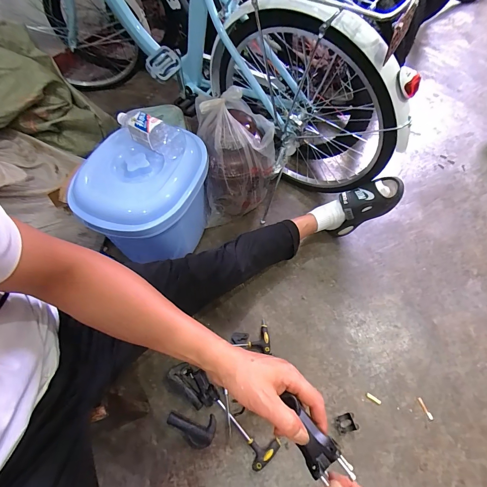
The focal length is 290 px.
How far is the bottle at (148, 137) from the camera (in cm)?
76.1
